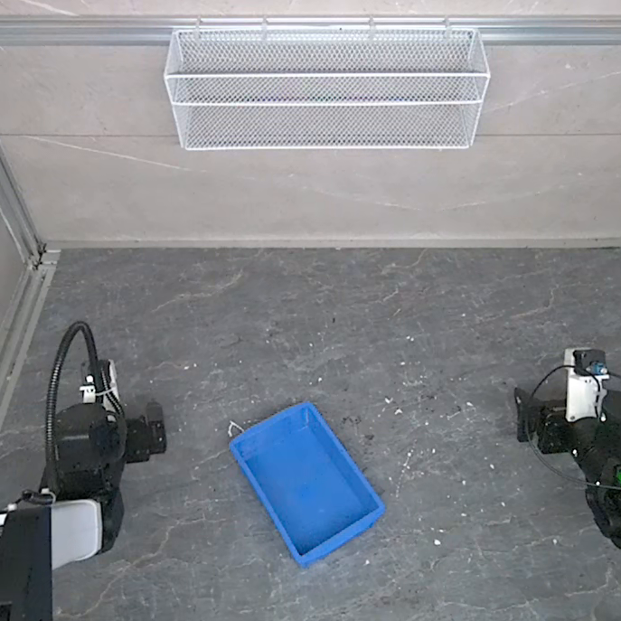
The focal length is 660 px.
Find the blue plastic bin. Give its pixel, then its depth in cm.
(296, 465), 94.1 cm
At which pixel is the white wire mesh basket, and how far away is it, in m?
(264, 82), 0.928 m
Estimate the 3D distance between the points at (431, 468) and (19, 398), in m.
0.642
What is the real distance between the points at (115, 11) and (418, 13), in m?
0.429
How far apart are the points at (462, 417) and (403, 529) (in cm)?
20.4
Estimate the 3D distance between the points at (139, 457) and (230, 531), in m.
0.159
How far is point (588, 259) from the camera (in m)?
1.222
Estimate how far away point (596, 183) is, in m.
1.167
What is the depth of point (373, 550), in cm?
87.5
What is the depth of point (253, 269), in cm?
120.2
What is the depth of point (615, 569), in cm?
86.1
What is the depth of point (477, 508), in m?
0.917
